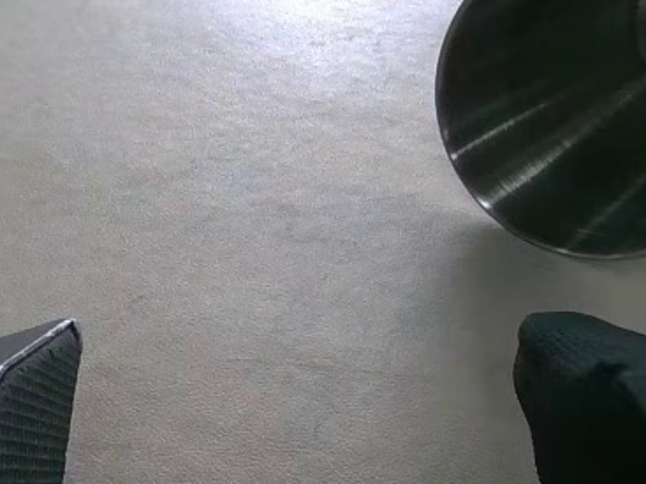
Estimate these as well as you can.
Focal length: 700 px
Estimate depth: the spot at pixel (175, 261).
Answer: It's roughly 15.4 cm from the lens.
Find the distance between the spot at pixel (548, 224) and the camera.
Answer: I'd say 17.0 cm.
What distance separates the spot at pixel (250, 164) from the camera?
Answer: Estimated at 18.2 cm.
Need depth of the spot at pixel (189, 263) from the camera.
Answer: Somewhere near 15.4 cm.
